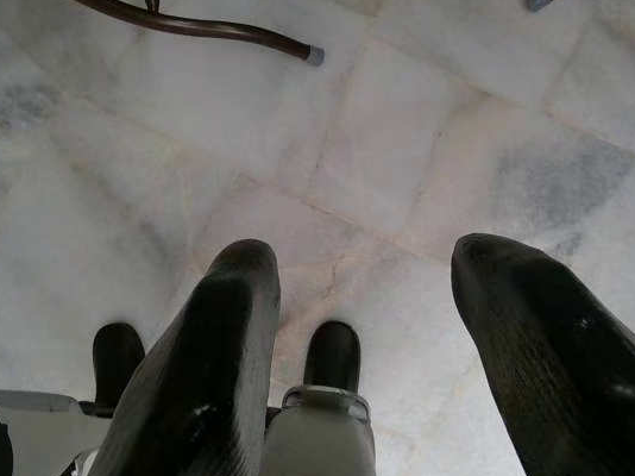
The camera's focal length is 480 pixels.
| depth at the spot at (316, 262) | 25.4 in |
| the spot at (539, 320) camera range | 2.7 in |
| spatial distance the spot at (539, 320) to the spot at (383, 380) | 23.2 in |
